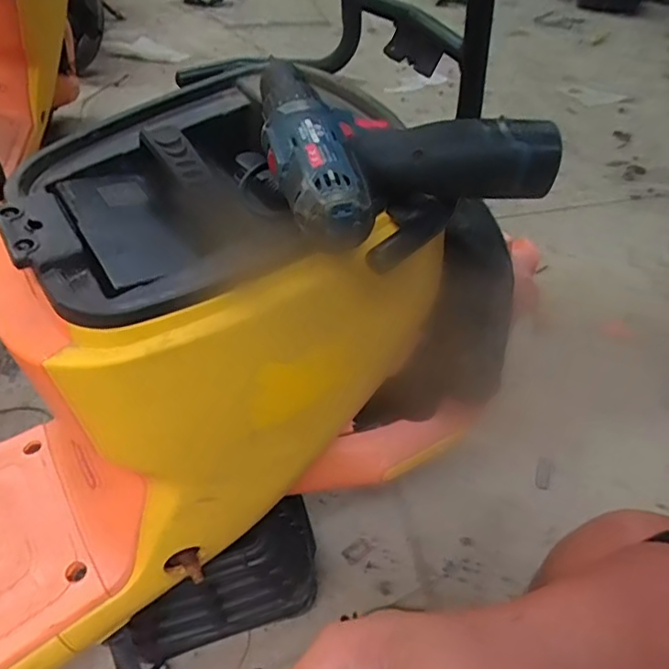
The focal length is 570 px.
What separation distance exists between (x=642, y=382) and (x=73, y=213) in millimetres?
1395

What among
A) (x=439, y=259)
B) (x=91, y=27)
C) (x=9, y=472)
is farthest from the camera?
(x=91, y=27)

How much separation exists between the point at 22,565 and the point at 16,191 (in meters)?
0.378

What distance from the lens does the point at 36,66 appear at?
1.461 m

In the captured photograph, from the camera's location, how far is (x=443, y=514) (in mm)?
984

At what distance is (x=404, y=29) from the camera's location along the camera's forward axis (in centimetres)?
48.4

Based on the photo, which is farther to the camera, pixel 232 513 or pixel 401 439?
pixel 401 439

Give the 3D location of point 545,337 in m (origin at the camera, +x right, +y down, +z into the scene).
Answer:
(0.556, 0.008, 1.499)

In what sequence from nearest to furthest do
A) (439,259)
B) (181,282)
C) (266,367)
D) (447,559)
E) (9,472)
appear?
1. (181,282)
2. (266,367)
3. (439,259)
4. (9,472)
5. (447,559)

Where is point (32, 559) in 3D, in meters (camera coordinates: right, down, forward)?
(-0.310, 0.231, 0.583)

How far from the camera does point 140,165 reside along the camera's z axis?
49.8 centimetres

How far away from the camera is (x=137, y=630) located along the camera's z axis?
0.718 metres

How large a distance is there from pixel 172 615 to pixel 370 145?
628 millimetres

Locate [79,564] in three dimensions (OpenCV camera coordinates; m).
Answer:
(-0.259, 0.234, 0.577)

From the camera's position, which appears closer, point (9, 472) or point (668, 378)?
point (9, 472)

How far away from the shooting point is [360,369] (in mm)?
567

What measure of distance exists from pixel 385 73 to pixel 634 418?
3.759 feet

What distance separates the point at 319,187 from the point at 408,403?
44.1 cm

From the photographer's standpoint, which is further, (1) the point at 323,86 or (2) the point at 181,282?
(1) the point at 323,86

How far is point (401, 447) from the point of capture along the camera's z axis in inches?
28.01

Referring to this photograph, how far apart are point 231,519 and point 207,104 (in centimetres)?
41.1

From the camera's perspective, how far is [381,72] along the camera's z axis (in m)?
0.530

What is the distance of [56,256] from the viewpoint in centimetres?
38.2
